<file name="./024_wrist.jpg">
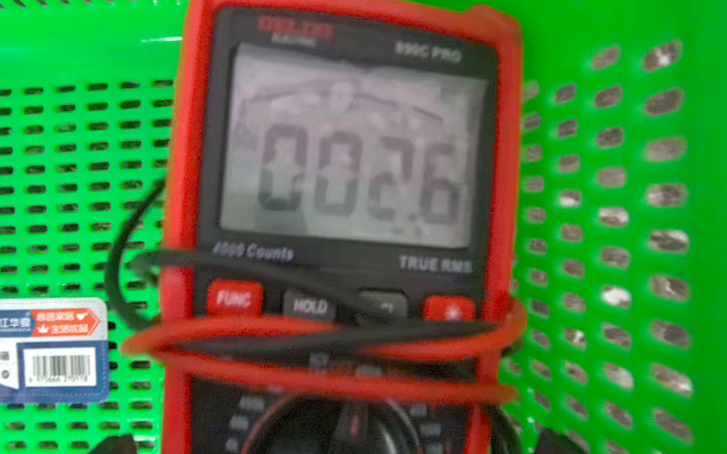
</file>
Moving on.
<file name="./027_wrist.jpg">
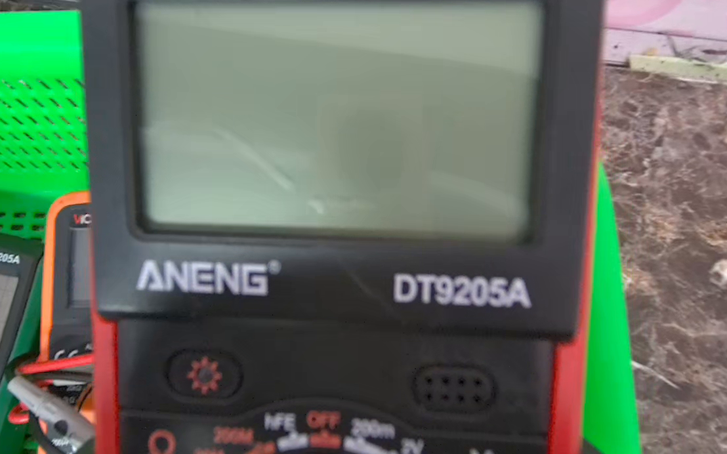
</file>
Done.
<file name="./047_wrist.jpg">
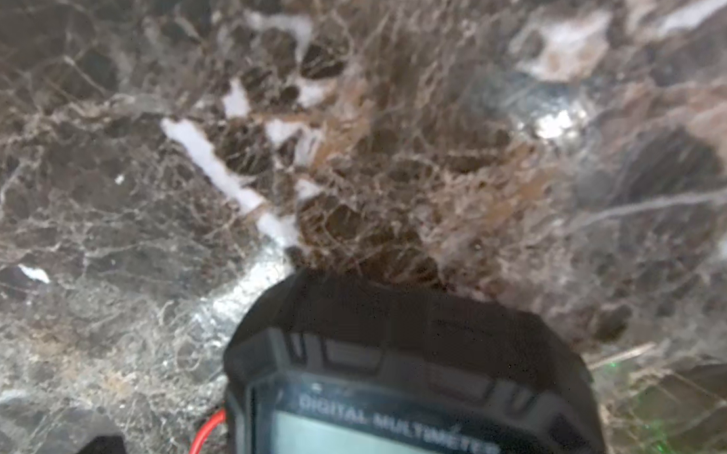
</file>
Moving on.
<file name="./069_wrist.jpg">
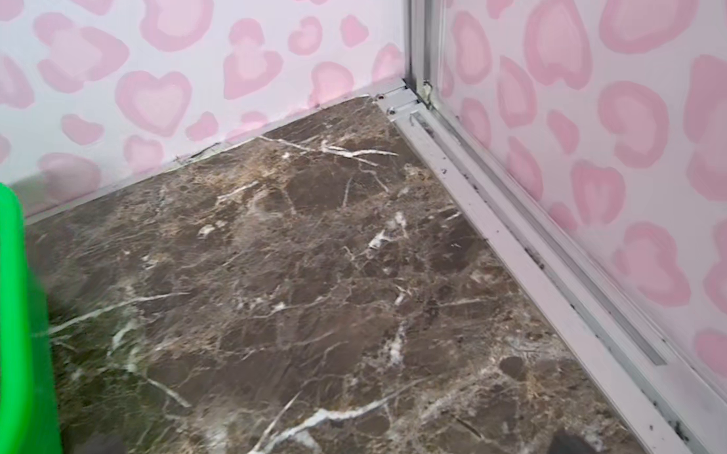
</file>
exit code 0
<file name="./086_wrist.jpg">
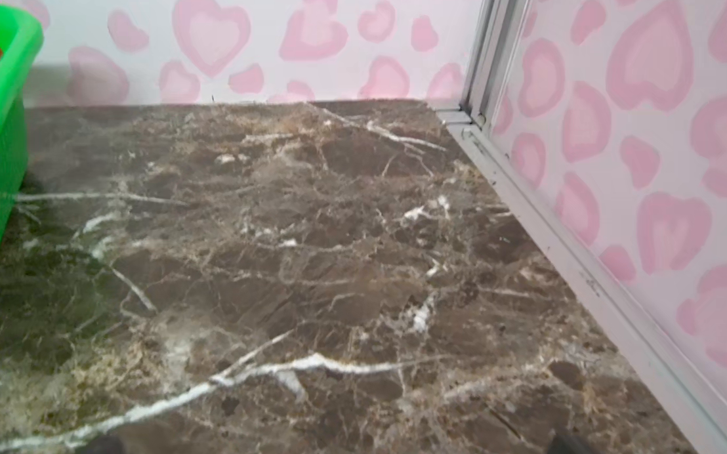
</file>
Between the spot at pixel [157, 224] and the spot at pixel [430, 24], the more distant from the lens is the spot at pixel [430, 24].
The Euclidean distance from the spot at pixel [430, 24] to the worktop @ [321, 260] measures 0.311 meters.
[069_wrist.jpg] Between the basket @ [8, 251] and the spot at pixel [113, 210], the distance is 0.160 meters.
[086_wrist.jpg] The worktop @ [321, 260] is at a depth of 0.281 meters.
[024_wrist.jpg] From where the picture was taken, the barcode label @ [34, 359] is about 0.149 meters away.
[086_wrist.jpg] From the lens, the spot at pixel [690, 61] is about 0.312 meters away.
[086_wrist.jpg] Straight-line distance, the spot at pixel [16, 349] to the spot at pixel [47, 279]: 0.044 meters.
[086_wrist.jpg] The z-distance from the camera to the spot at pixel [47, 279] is 0.242 meters.
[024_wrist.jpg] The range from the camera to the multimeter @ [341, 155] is 0.090 meters.
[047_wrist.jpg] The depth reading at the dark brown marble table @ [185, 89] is 0.090 meters.
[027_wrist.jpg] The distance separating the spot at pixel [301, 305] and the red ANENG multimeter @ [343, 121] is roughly 0.027 meters.
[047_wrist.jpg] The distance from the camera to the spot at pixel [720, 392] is 0.121 meters.
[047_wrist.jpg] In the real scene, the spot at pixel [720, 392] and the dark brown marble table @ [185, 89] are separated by 0.148 meters, point to point.
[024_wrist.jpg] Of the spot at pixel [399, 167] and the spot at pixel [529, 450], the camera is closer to the spot at pixel [399, 167].
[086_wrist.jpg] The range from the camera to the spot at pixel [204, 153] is 0.356 meters.
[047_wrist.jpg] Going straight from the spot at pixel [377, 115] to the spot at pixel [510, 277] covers 0.049 meters.
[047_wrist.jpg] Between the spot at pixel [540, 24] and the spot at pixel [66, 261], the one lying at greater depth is the spot at pixel [66, 261].
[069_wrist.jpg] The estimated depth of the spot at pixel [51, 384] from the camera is 0.305 meters.
